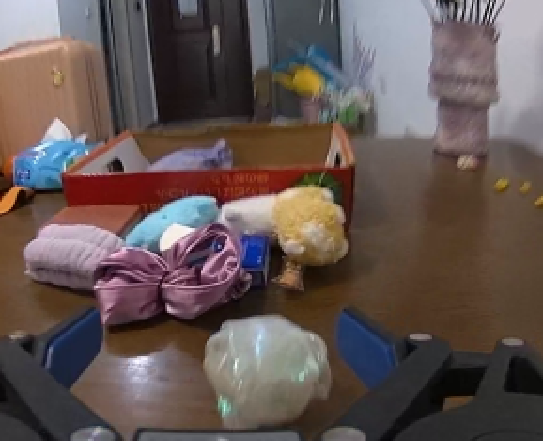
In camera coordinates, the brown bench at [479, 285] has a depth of 0.335 m.
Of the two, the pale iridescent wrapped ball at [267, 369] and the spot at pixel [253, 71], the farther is the spot at pixel [253, 71].
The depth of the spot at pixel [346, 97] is 2.157 m.
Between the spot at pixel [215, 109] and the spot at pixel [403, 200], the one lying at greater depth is the spot at pixel [215, 109].
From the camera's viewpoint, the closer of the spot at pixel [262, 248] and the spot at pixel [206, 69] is the spot at pixel [262, 248].
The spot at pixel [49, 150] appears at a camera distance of 0.598 m.
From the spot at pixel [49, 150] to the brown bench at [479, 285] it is 0.609 m.
